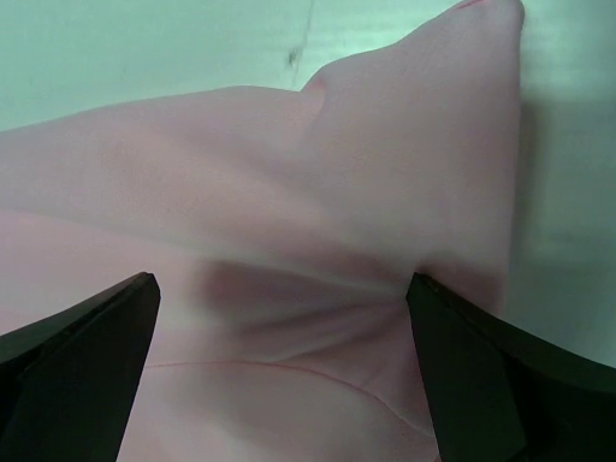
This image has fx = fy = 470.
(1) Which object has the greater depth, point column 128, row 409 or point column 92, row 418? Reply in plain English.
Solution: Comparing point column 128, row 409 with point column 92, row 418, the object at greater depth is point column 128, row 409.
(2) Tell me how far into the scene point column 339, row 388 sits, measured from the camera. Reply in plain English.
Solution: The depth at point column 339, row 388 is 16.4 centimeters.
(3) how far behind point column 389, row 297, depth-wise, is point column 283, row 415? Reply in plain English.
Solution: The depth of point column 283, row 415 exceeds that of point column 389, row 297 by 2.4 centimeters.
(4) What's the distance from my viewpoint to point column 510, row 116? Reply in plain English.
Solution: The photo places point column 510, row 116 at a depth of 13.0 centimeters.
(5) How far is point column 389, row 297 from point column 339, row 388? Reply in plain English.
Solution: The distance from point column 389, row 297 to point column 339, row 388 is 3.9 centimeters.
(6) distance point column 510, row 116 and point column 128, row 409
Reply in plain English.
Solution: Straight-line distance, point column 510, row 116 to point column 128, row 409: 13.1 centimeters.
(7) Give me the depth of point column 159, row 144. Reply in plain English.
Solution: By my estimate, point column 159, row 144 is 17.0 centimeters from the camera.
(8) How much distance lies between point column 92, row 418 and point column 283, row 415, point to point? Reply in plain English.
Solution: The actual distance between point column 92, row 418 and point column 283, row 415 is close to 8.5 centimeters.
